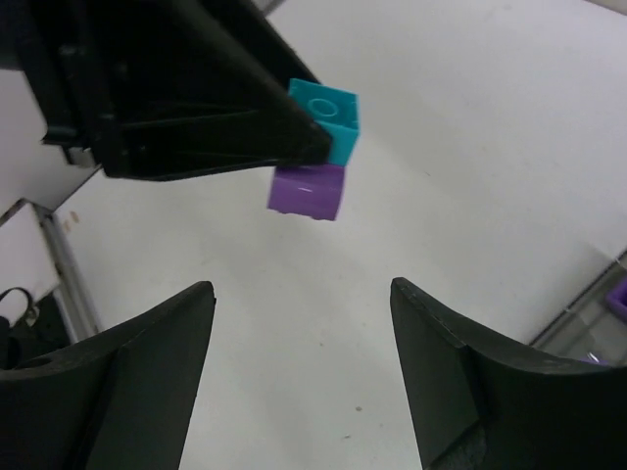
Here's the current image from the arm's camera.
more distant of the surface at x=188, y=354 / the surface at x=382, y=121 ... surface at x=382, y=121
lens-to-surface at x=318, y=269 distance (inches) ... 16.7
distance camera to the surface at x=434, y=217 (inches) ... 15.7
camera-to-surface at x=186, y=94 distance (inches) ... 5.3
point-to-point distance the surface at x=318, y=269–the surface at x=434, y=217 (inches) ... 5.3
